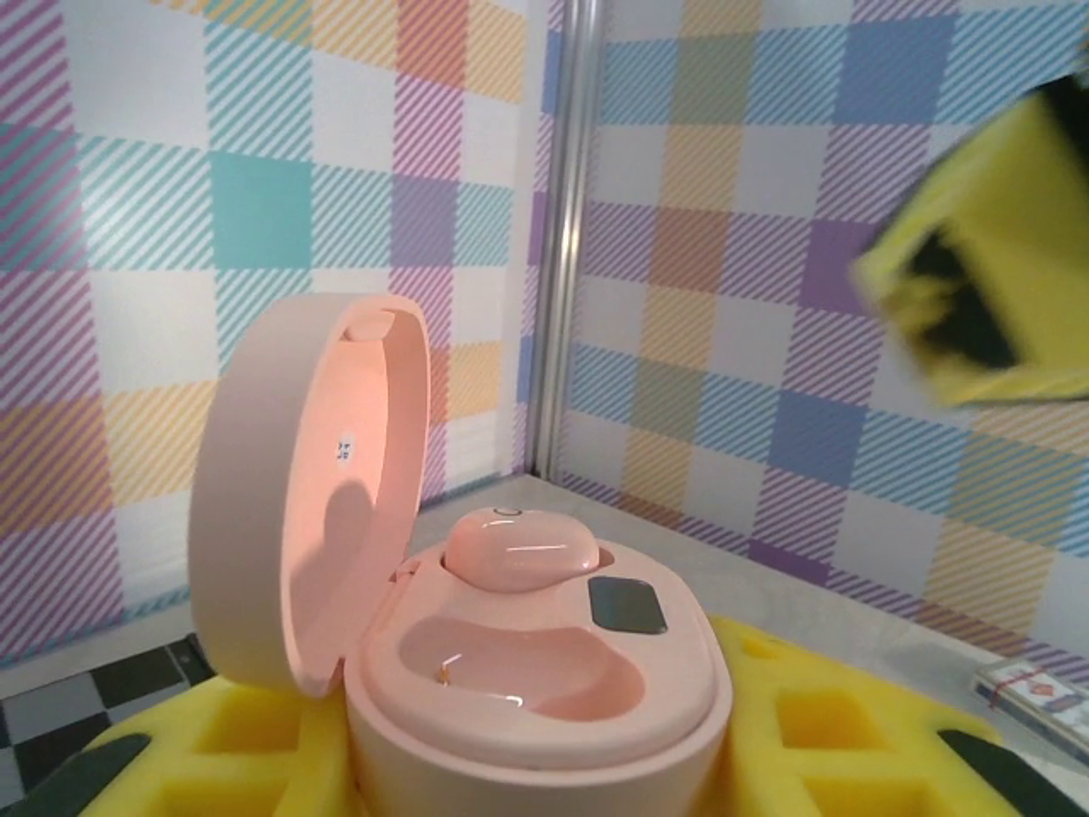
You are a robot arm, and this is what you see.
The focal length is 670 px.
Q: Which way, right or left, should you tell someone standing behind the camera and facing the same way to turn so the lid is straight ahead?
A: Left.
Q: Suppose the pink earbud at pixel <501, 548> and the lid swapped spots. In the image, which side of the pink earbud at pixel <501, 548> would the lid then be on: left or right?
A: Right.
